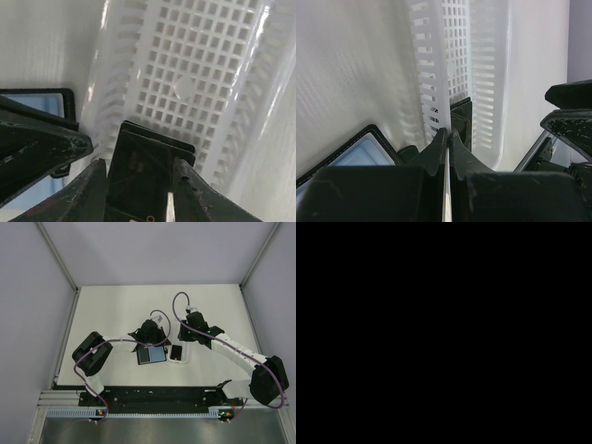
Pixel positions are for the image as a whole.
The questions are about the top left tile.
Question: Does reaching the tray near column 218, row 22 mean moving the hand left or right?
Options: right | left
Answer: right

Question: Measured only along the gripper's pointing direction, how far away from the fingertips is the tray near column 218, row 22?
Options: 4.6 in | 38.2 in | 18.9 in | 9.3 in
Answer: 4.6 in

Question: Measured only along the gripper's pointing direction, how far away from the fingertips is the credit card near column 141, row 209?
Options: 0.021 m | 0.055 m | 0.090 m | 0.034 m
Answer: 0.034 m

